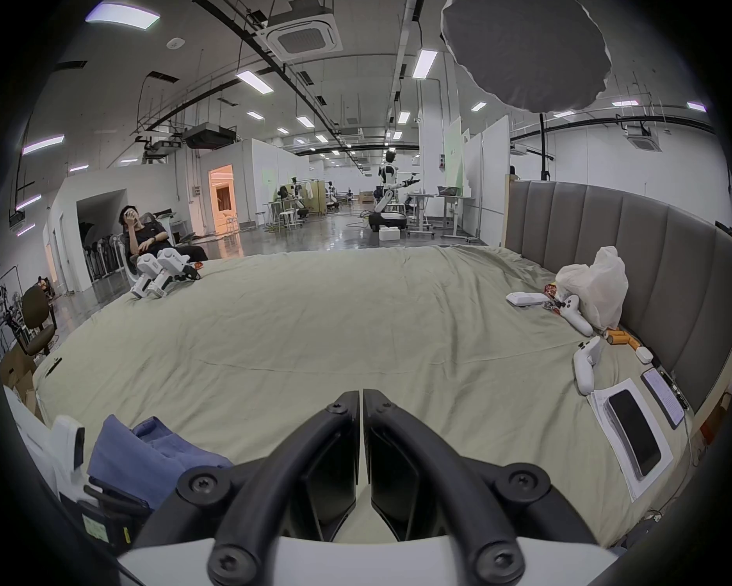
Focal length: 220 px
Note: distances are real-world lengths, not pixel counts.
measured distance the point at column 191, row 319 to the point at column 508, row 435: 0.71 m
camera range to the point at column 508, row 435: 0.20 m
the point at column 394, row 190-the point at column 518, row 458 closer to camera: the point at column 518, row 458
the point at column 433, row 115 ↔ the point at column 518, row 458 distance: 6.66 m
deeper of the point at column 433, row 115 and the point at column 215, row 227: the point at column 215, row 227
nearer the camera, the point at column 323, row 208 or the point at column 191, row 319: the point at column 191, row 319
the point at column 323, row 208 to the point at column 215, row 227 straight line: 3.71 m
